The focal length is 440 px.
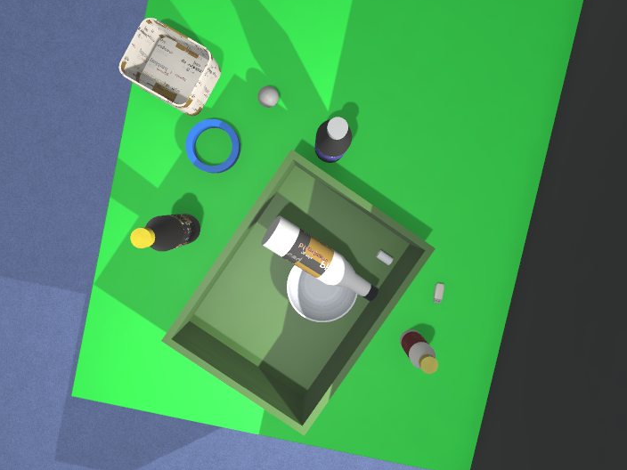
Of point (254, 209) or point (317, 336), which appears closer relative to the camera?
point (254, 209)

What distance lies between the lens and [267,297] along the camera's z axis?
87.7 centimetres

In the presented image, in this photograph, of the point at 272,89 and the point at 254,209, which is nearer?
the point at 254,209

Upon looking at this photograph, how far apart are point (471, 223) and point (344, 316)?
31.4 centimetres

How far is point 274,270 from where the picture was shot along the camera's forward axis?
87.3 centimetres

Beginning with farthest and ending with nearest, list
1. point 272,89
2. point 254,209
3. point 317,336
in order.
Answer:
point 317,336 → point 272,89 → point 254,209

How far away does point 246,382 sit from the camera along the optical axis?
0.792 m

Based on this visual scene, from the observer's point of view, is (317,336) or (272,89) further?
(317,336)

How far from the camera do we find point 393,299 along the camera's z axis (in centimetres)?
76.1

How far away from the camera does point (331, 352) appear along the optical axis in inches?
34.90

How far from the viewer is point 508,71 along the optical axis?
2.798 ft

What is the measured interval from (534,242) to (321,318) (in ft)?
1.420

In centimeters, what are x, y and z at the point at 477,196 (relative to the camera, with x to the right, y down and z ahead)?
(32.7, -7.7, 87.0)

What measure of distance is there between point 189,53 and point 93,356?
0.629 m

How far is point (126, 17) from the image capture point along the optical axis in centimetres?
169.9

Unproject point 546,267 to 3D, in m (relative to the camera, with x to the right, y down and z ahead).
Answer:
(0.416, 0.058, 0.785)

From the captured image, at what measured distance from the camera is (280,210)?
2.837 feet

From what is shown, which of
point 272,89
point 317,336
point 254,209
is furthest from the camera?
point 317,336

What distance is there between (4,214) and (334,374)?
5.332ft

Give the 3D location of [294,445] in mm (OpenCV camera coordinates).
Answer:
(-78, 871, 1833)

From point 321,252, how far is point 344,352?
0.661ft

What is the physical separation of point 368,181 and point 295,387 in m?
0.440

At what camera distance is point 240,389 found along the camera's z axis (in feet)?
2.526
